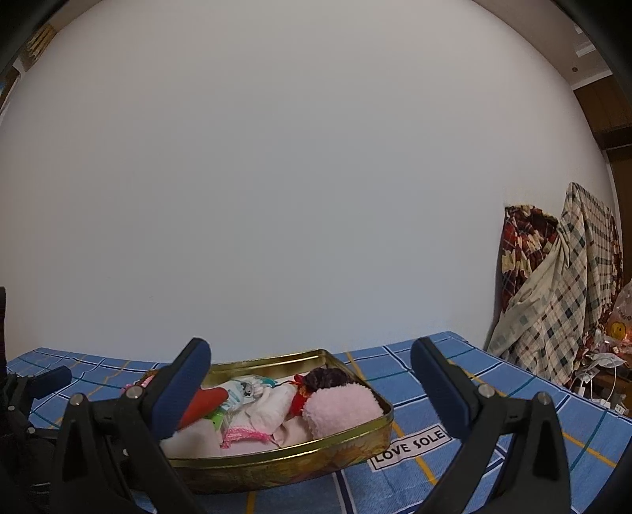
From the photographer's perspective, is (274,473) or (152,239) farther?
(152,239)

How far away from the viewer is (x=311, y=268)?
1.477 ft

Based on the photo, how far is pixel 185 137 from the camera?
0.390 metres

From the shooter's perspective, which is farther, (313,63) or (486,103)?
(486,103)

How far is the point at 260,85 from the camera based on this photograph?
39.1 centimetres

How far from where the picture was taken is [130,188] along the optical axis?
0.390 metres

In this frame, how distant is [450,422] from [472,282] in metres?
0.572

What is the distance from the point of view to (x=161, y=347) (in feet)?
1.374

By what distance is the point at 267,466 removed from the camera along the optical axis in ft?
0.479

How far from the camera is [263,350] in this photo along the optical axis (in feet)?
1.478

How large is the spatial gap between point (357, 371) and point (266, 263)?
0.822 feet

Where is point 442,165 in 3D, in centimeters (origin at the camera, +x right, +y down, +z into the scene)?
(30.8, -23.7, 46.3)

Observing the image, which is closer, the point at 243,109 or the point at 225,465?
the point at 225,465

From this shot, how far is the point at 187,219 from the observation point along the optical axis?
41.4 centimetres

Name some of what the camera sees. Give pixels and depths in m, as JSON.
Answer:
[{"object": "gold metal tin", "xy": [284, 459], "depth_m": 0.151}]

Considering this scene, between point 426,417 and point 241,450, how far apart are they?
0.212 metres

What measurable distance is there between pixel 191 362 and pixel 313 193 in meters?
0.398

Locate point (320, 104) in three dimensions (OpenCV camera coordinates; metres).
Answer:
(0.022, -0.335, 0.412)
